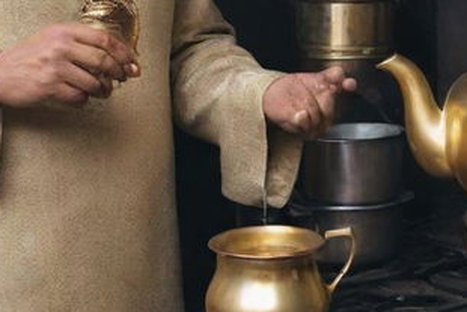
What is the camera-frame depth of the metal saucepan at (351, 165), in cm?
192.4
